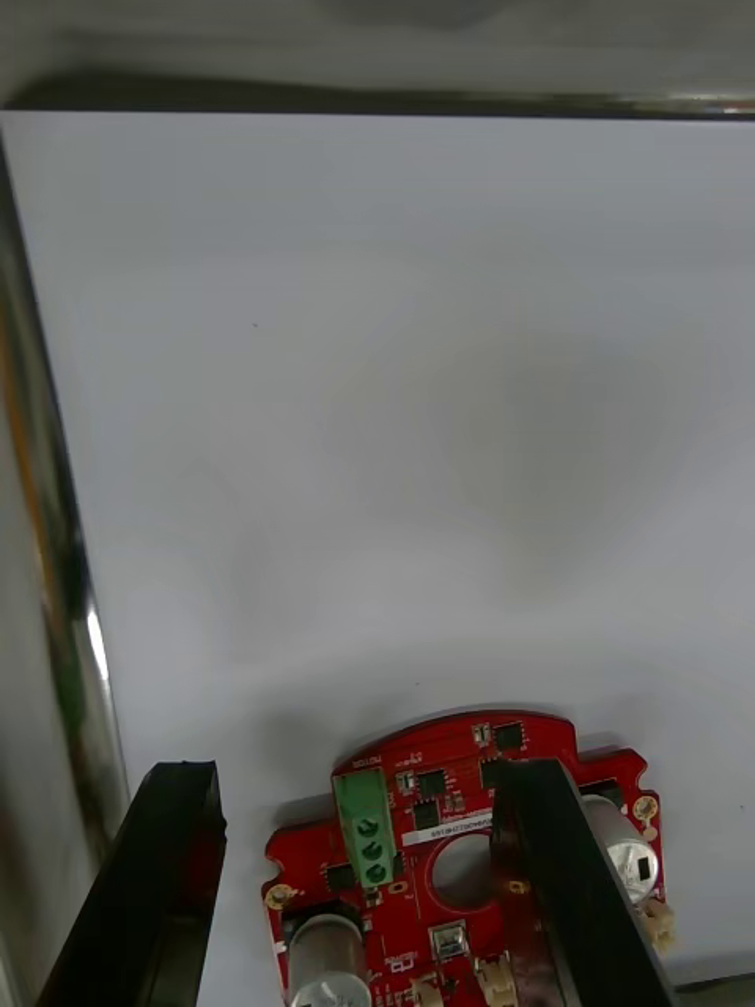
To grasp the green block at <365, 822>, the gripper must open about 10 mm.
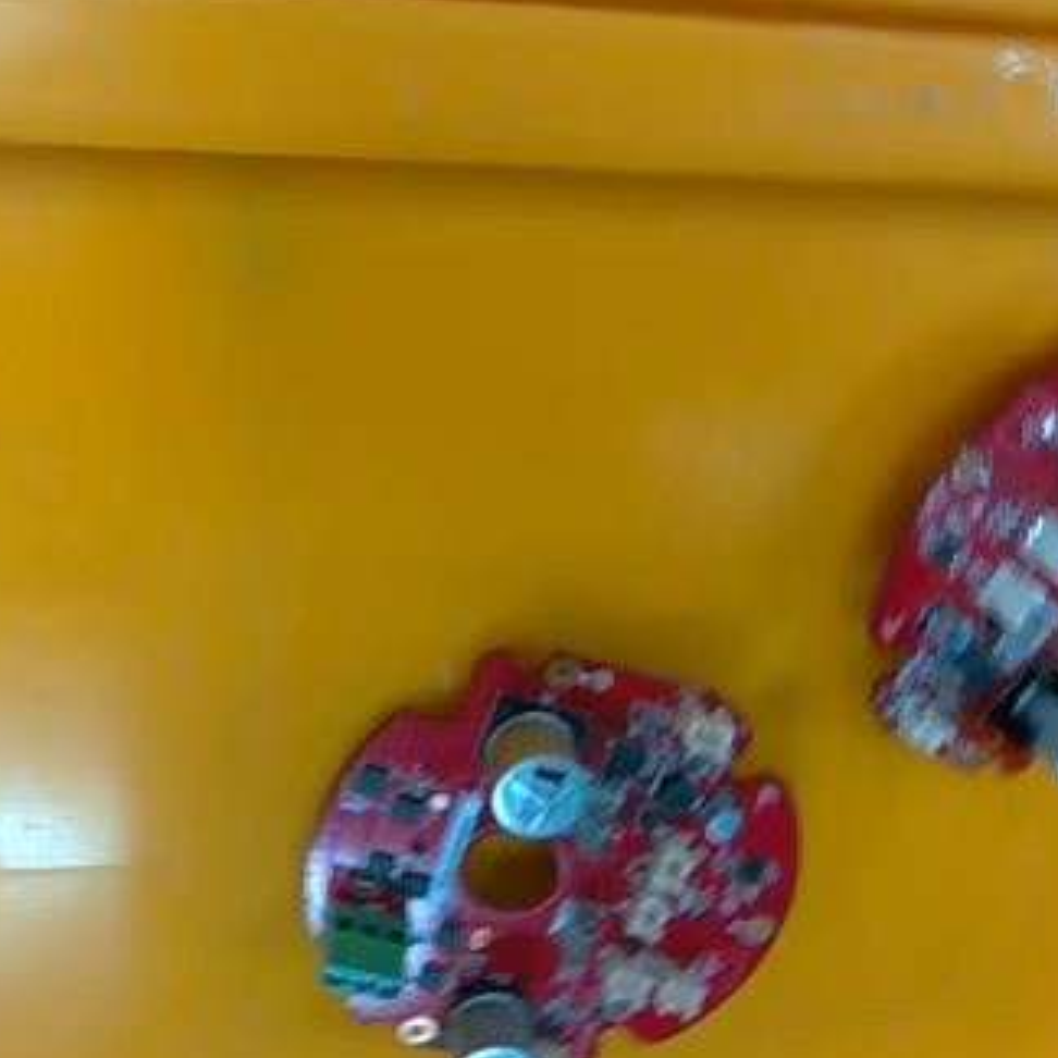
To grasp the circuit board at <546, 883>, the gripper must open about 91 mm.
